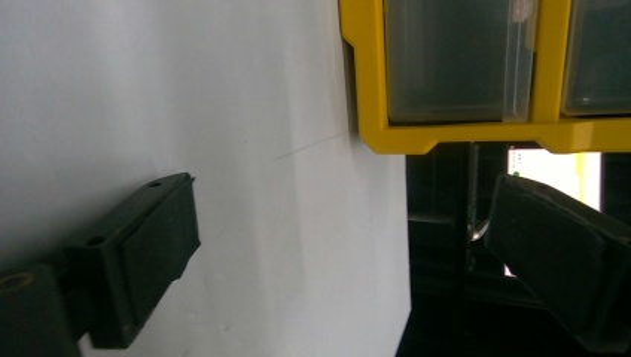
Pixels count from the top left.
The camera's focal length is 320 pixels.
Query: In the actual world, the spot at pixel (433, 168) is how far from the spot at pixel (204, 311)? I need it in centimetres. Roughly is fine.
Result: Looks like 167 centimetres.
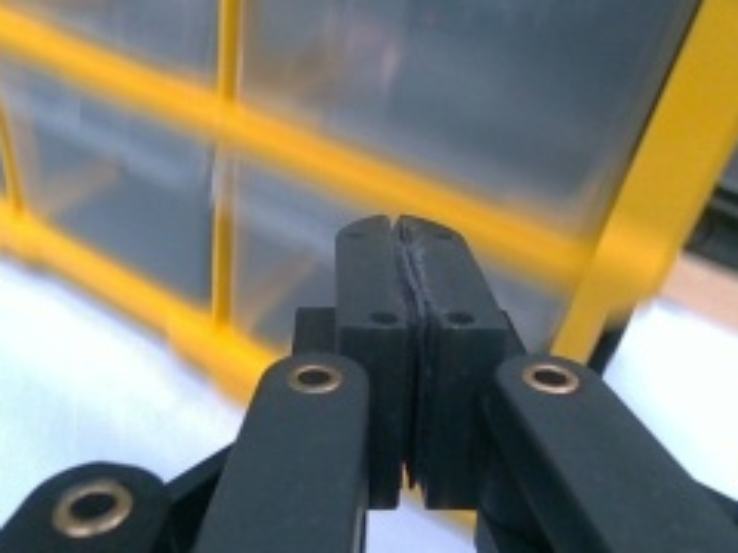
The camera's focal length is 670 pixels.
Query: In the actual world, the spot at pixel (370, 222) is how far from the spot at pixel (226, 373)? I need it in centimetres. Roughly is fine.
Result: Looks like 15 centimetres.
